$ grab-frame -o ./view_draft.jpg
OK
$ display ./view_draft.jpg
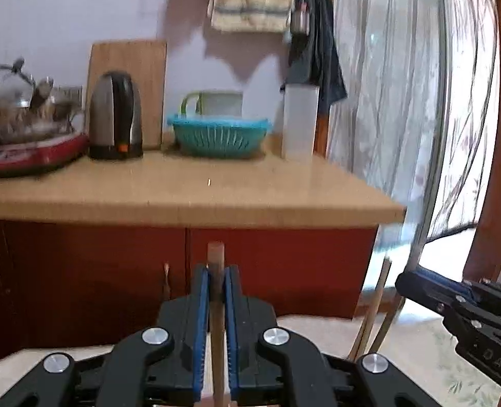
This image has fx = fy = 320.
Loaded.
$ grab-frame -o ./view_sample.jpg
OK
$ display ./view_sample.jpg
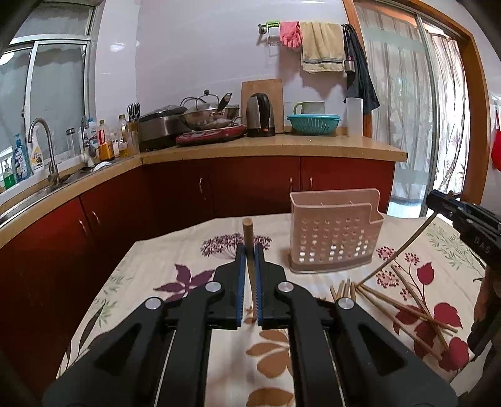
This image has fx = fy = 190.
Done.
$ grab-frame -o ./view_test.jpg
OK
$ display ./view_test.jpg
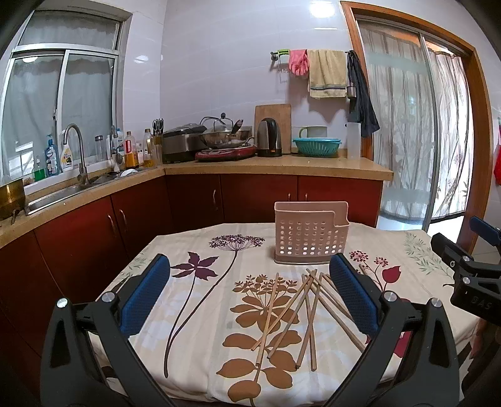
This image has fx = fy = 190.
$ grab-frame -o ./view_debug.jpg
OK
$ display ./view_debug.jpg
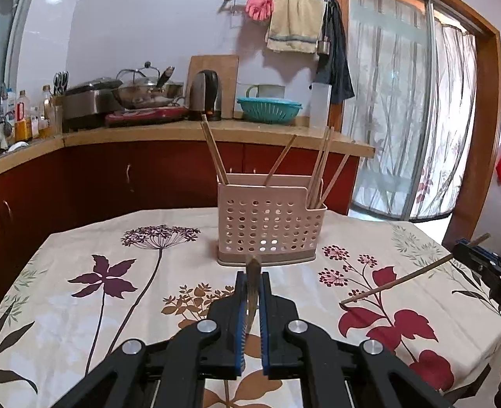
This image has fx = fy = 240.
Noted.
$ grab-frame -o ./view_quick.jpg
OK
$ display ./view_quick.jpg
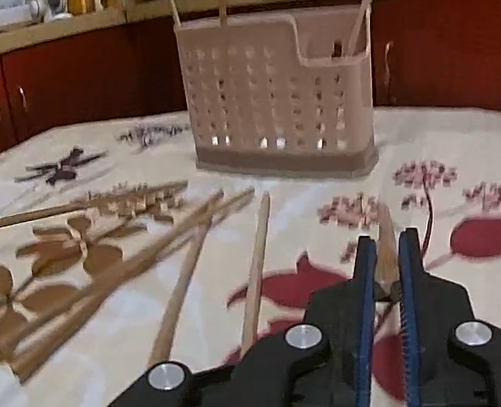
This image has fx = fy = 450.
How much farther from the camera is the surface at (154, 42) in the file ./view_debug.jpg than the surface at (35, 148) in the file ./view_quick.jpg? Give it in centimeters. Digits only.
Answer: 39.8
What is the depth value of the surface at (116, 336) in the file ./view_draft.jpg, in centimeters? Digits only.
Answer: 57.7
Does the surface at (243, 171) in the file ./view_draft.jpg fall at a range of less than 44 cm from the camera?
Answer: Nope
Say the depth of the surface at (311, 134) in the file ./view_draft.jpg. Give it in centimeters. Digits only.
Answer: 84.1
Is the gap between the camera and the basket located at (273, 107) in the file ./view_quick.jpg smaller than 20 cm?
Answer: Nope
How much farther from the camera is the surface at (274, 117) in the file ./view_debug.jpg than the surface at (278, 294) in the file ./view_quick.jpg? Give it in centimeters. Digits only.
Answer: 71.3
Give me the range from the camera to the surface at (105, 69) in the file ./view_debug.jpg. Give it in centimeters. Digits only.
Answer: 109.6
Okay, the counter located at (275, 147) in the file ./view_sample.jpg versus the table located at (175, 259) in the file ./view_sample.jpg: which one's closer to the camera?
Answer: table
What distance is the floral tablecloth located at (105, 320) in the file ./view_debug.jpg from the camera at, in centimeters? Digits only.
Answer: 25.8
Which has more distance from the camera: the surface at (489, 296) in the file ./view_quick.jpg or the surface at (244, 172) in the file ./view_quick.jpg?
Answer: surface at (244, 172) in the file ./view_quick.jpg
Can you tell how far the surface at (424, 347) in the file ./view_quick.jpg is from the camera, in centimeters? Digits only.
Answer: 7.3
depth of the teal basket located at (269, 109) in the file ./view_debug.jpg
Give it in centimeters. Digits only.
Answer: 94.6
